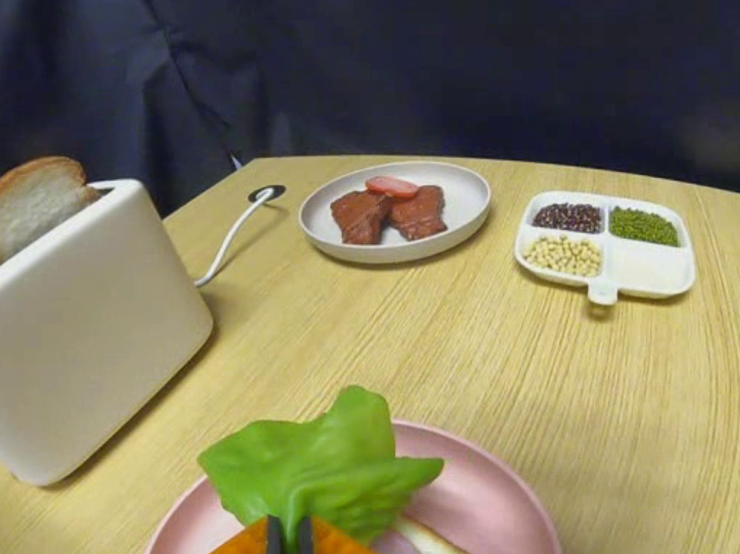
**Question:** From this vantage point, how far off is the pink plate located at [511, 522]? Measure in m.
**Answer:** 0.185 m.

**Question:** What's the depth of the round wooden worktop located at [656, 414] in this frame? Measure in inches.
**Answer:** 9.5 in.

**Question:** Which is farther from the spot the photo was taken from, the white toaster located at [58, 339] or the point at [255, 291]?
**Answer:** The point at [255, 291].

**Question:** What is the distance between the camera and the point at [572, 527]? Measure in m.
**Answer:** 0.196 m.

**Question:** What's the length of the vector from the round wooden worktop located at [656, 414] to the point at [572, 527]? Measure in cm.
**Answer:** 9.7 cm.

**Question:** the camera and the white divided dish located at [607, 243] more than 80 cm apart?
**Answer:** No.

